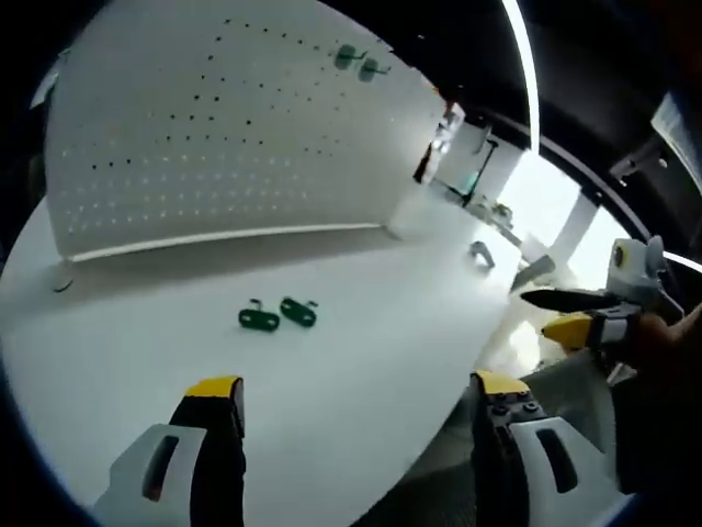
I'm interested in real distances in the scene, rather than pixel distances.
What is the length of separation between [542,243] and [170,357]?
5.730 meters

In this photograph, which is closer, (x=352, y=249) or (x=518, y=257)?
(x=352, y=249)

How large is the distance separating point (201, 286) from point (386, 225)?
0.489m

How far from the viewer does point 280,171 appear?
31.7cm

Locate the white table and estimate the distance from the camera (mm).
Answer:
(362, 329), 286 mm

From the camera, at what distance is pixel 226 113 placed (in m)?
0.204

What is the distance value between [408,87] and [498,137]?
5540 millimetres

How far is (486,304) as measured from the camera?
1.595 ft

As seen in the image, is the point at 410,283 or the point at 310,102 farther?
the point at 410,283

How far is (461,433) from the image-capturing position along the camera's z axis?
20.4 cm

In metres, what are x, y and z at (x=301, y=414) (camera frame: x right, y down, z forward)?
(-0.047, 0.128, 0.172)

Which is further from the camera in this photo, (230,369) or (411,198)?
(411,198)

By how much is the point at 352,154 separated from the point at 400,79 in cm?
17.8

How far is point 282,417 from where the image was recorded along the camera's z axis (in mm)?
163

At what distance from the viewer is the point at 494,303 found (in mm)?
511

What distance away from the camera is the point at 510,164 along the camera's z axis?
13.085 feet

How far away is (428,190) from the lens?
166.4cm

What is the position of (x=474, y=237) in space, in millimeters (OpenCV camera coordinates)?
(578, -148, 1013)

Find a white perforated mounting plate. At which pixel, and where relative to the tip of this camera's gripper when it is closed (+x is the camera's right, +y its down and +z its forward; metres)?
(219, 143), offset (-0.166, -0.207, 0.101)
